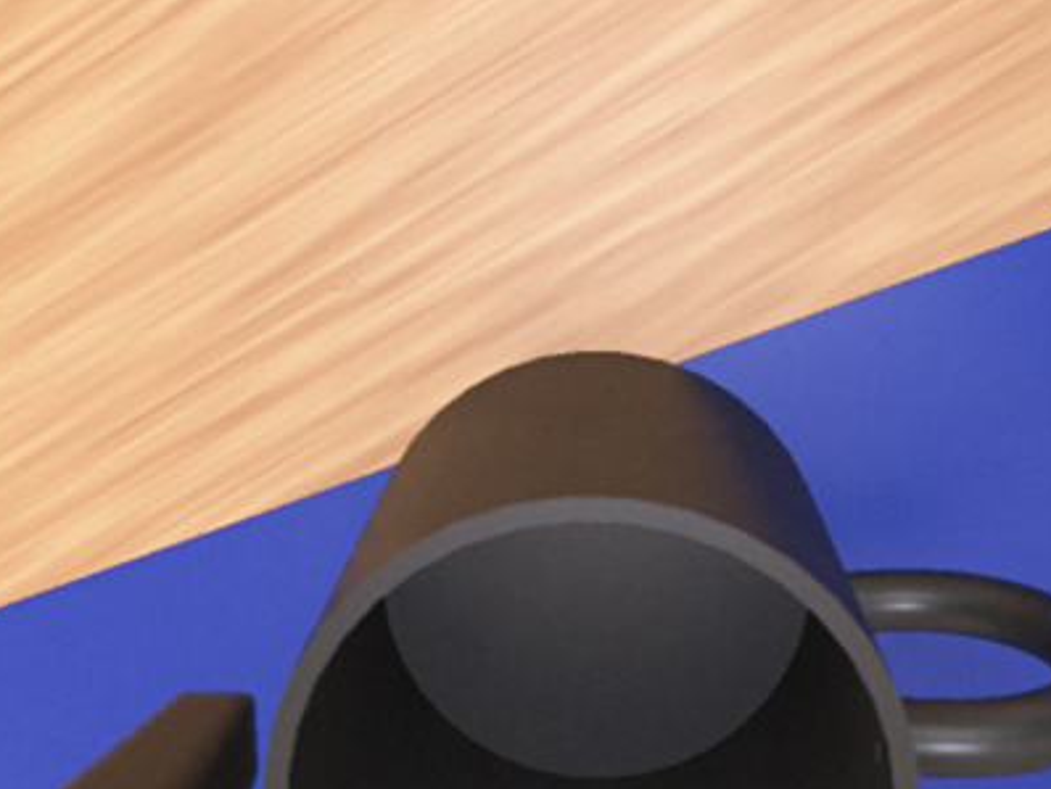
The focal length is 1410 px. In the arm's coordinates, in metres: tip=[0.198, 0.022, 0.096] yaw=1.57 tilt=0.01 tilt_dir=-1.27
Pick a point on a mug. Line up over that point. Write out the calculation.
Mug: pixel (635, 676)
Going straight down, the gripper lands at: (692, 513)
Error right in the image ≈ -0.006 m
Error up in the image ≈ -0.055 m
Image right, in the arm's axes = (cos(yaw), sin(yaw)) = (cos(1.57), sin(1.57)) = (0.001, 1.000)
Image up, in the arm's axes = (-sin(yaw), cos(yaw)) = (-1.000, 0.001)
Move = error right * image right + error up * image up = -0.006 * (0.001, 1.000) + (-0.055) * (-1.000, 0.001) = (0.055, -0.006) m
Target = tip + move = (0.198, 0.022) + (0.055, -0.006) = (0.253, 0.016) m
Distance to move = sqrt(0.055^2 + (-0.006)^2) = 0.055 m
Lined up before moving (within 0.02 m)? 0.055 >= 0.02, so no
